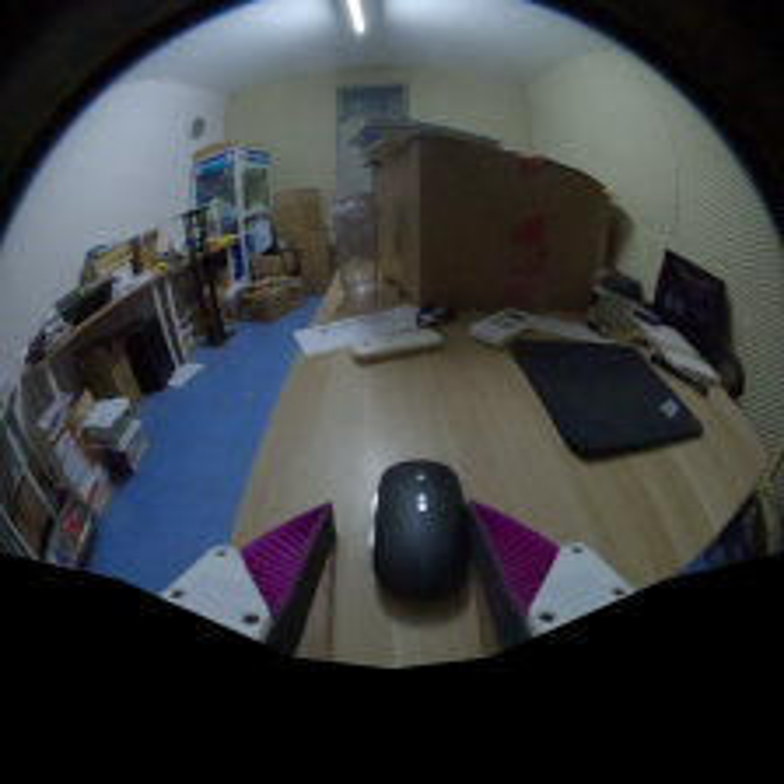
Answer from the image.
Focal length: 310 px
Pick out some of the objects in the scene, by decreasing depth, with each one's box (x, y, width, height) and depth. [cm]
brown cardboard box: [301, 245, 35, 53]; 291.5 cm
brown cardboard box: [252, 256, 35, 24]; 266.8 cm
large cardboard box: [273, 189, 49, 49]; 261.9 cm
brown cardboard box: [238, 284, 66, 38]; 239.0 cm
white shelving rack: [192, 147, 81, 137]; 227.7 cm
clear plastic jar: [332, 192, 46, 106]; 48.9 cm
white paper sheet: [528, 315, 81, 28]; 47.8 cm
white paper sheet: [294, 304, 122, 53]; 43.6 cm
large cardboard box: [374, 136, 235, 176]; 43.1 cm
white calculator: [469, 308, 59, 38]; 42.3 cm
white power strip: [350, 329, 91, 35]; 38.5 cm
black mouse pad: [511, 340, 193, 115]; 28.9 cm
black computer mouse: [371, 462, 98, 136]; 14.5 cm

